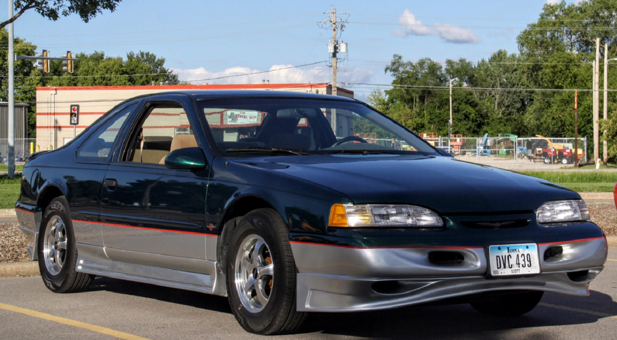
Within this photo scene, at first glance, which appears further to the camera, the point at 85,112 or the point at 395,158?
the point at 85,112

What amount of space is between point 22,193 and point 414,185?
14.0 ft

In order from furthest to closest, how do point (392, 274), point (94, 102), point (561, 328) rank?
point (94, 102)
point (561, 328)
point (392, 274)

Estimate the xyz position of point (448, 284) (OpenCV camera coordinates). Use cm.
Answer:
(74, 61, 418)

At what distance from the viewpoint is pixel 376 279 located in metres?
4.08

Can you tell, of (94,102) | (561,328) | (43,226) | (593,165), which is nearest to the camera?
(561,328)

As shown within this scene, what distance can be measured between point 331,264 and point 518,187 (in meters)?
1.30

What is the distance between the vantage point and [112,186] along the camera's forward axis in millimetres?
5910

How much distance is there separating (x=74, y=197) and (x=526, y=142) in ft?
165

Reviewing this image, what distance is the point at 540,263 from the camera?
4.39 meters

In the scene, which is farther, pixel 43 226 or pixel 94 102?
pixel 94 102

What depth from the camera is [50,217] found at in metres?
6.68

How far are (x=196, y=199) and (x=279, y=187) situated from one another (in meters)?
0.81

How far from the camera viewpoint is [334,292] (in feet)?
13.8

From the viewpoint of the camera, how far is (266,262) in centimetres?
468

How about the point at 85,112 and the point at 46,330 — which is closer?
the point at 46,330

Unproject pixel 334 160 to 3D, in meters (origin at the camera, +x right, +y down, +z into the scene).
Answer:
(0.17, -0.06, 5.09)

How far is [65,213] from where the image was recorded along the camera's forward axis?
641 centimetres

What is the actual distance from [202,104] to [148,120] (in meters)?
0.78

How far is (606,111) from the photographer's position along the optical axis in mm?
51625

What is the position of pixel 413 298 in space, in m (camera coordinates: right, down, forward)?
(0.55, 0.68, 4.16)

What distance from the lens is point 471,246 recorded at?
165 inches

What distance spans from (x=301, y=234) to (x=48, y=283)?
10.6ft
